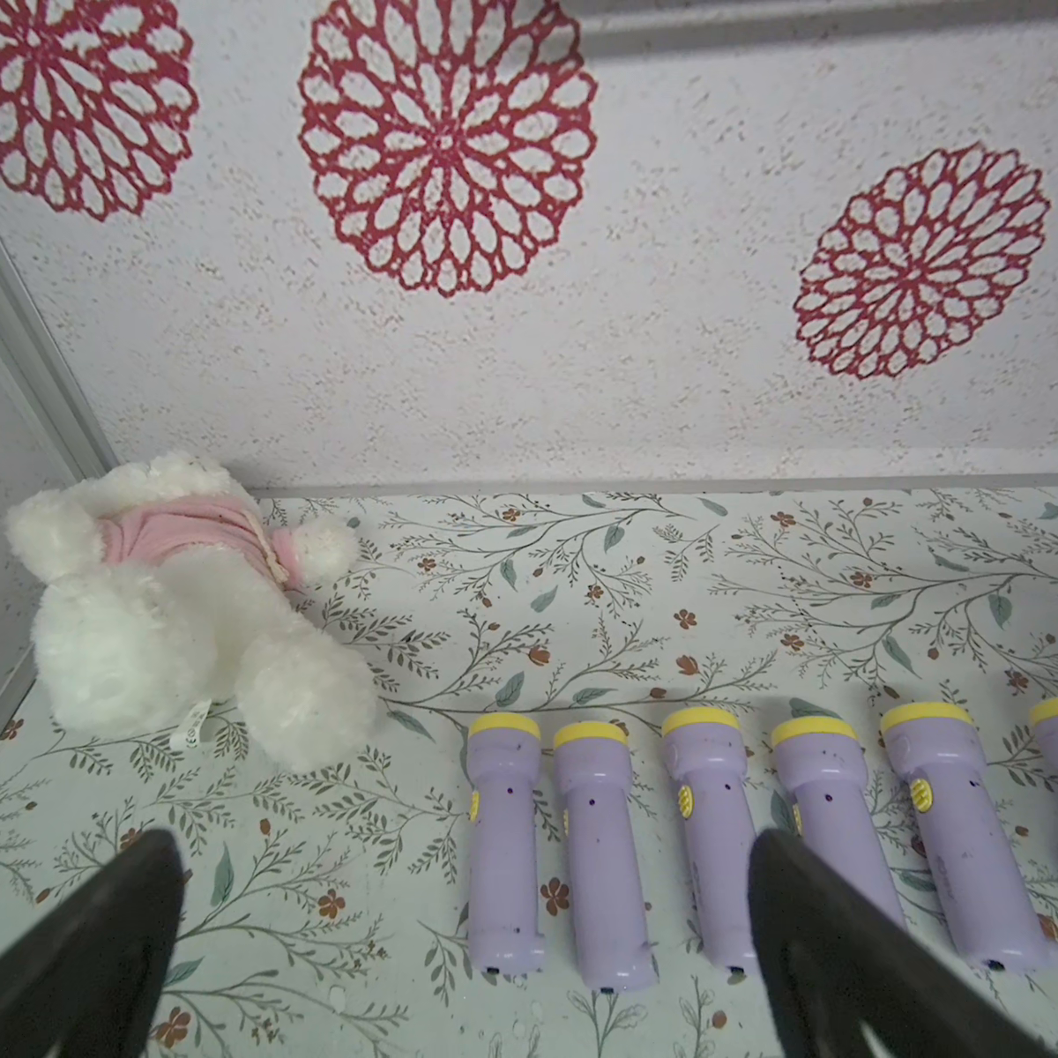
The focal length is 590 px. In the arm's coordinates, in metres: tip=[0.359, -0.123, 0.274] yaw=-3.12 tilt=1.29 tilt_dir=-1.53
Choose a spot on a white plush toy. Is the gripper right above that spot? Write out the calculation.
White plush toy: at (179, 614)
Spot straight below the gripper: below the image
Offset right in the image: about -0.149 m
Offset up in the image: about 0.146 m
Image right, in the arm's axes = (cos(yaw), sin(yaw)) = (cos(-3.12), sin(-3.12)) = (-1.000, -0.022)
Image up, in the arm's axes = (-sin(yaw), cos(yaw)) = (0.022, -1.000)
Move = offset right * image right + offset up * image up = -0.149 * (-1.000, -0.022) + 0.146 * (0.022, -1.000) = (0.152, -0.143) m
Goal = tip + move = (0.359, -0.123) + (0.152, -0.143) = (0.511, -0.266) m
Length of the move = sqrt(0.152^2 + (-0.143)^2) = 0.209 m
Lined up (within 0.02 m)? 0.209 >= 0.02, so no
